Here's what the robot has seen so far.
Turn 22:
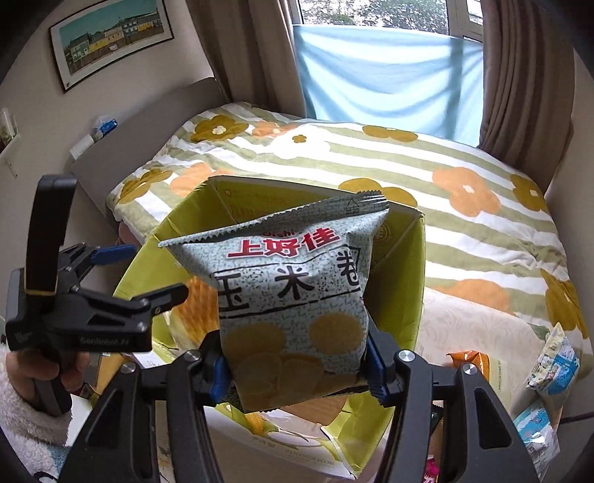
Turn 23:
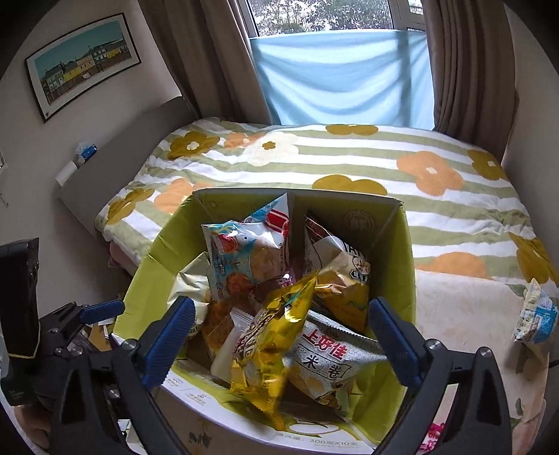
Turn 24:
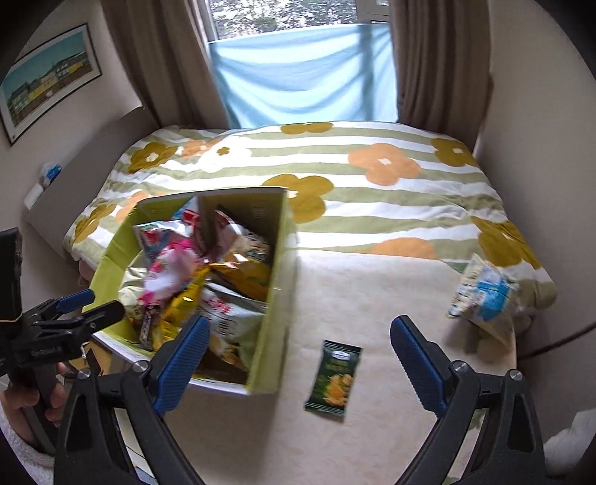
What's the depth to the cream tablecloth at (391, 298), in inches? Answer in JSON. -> {"value_in": 12.7}
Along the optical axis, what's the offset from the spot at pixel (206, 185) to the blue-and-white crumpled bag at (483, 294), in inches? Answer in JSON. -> {"value_in": -25.4}
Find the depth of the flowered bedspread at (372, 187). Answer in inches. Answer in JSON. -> {"value_in": 29.2}
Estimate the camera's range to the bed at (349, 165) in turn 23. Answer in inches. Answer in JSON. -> {"value_in": 30.7}
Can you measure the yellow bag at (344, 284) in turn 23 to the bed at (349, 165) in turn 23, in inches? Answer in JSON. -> {"value_in": 27.4}
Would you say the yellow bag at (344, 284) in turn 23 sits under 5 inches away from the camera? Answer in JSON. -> {"value": false}
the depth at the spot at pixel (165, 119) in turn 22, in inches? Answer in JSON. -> {"value_in": 38.2}
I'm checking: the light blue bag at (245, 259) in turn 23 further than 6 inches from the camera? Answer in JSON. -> {"value": true}
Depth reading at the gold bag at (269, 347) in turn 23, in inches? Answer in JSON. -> {"value_in": 5.8}
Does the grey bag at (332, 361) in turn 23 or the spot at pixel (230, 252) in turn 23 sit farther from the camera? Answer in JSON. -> {"value": "spot at pixel (230, 252) in turn 23"}
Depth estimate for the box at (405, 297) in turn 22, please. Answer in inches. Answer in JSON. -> {"value_in": 7.7}
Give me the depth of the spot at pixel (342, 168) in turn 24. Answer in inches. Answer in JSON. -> {"value_in": 32.1}
